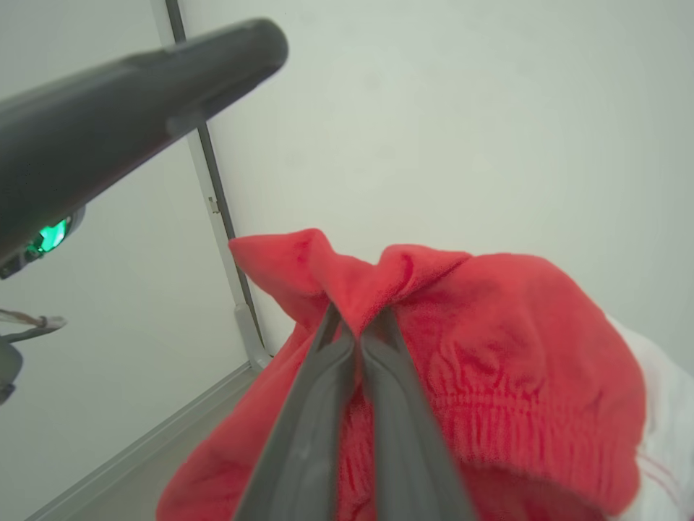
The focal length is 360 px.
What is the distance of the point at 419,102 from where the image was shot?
19.52 inches

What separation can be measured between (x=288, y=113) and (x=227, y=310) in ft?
1.528

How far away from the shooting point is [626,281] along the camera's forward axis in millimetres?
398

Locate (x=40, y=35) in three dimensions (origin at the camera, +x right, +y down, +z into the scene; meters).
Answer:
(-0.451, -0.331, 0.554)

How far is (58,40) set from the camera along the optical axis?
57.1 cm

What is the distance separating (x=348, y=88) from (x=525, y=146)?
27.7 centimetres

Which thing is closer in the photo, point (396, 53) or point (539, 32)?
point (539, 32)

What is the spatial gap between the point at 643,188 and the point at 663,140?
0.050 meters

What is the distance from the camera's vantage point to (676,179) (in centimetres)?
33.8

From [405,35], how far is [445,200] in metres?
0.216

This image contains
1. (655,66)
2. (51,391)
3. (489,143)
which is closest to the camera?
(655,66)

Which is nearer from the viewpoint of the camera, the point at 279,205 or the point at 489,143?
the point at 489,143

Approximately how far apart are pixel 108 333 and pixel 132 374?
0.339ft

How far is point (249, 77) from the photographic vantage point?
3.23 inches

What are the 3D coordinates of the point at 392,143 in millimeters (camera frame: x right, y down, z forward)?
(69, -173, 538)

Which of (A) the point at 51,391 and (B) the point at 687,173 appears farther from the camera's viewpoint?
(A) the point at 51,391

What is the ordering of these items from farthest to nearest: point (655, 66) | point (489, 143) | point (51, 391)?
point (51, 391)
point (489, 143)
point (655, 66)

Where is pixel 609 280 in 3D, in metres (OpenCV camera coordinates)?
(0.324, 0.023, 0.410)

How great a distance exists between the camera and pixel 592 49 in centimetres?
34.9

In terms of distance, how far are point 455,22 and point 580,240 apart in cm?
30.1

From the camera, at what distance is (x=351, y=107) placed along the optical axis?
560 millimetres

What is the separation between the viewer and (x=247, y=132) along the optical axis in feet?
2.306

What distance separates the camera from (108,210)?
0.654 metres
